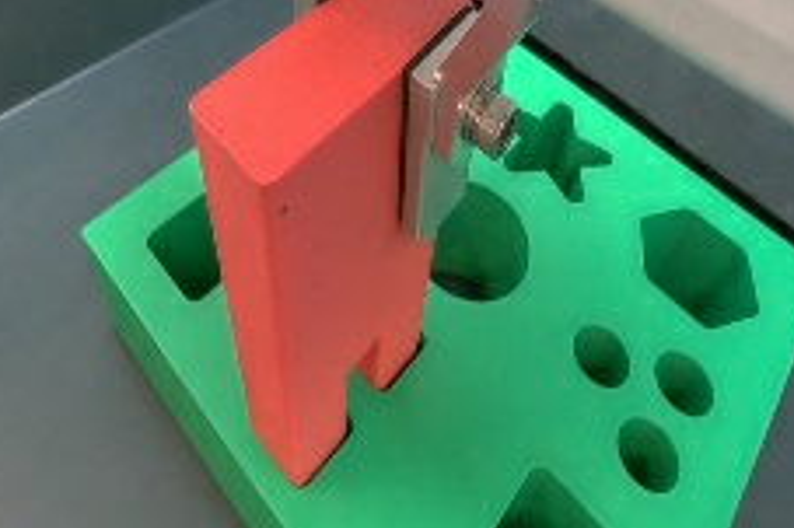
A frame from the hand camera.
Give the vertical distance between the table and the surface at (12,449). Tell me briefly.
It's 0.0 centimetres up.
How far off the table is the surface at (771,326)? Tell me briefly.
Its height is 4.9 centimetres.
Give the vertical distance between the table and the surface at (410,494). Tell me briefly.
It's 4.9 centimetres up.
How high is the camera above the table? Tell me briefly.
It's 21.8 centimetres up.
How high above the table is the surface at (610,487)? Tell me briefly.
It's 4.9 centimetres up.
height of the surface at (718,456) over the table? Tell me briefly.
Its height is 4.9 centimetres.
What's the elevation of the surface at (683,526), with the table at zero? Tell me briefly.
Its height is 4.9 centimetres.
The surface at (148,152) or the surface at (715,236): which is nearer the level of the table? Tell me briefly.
It's the surface at (148,152).
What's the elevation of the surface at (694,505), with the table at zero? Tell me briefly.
It's 4.9 centimetres up.
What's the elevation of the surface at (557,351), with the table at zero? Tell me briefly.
Its height is 4.9 centimetres.
